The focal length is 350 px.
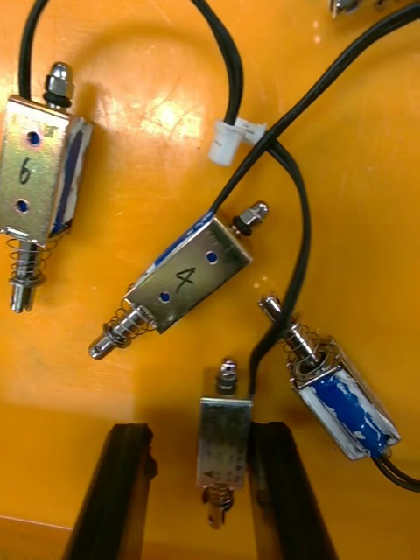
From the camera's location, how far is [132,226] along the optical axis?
0.304ft

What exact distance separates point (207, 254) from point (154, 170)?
0.027 meters

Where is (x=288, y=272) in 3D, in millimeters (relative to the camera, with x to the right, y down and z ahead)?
(23, 0, 93)

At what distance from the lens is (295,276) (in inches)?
3.59

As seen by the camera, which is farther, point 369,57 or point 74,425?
point 74,425

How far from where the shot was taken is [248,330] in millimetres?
99

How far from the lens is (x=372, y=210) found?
8.7 cm

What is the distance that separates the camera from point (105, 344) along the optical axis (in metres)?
0.095

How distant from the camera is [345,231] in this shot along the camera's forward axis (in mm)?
89

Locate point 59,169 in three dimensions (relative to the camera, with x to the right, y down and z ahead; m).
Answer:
(-0.031, -0.022, 0.074)

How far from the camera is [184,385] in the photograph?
0.105 meters

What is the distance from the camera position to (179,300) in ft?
0.272

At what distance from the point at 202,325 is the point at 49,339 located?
0.047 meters

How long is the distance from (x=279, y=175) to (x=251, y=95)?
20 mm

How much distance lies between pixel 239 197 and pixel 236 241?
0.054 feet

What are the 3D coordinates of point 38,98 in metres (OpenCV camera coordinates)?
(-0.040, -0.043, 0.084)

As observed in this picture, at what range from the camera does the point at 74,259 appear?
0.316ft

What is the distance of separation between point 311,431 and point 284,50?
0.106 metres

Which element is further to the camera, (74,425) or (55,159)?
(74,425)

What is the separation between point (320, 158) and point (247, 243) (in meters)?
0.028
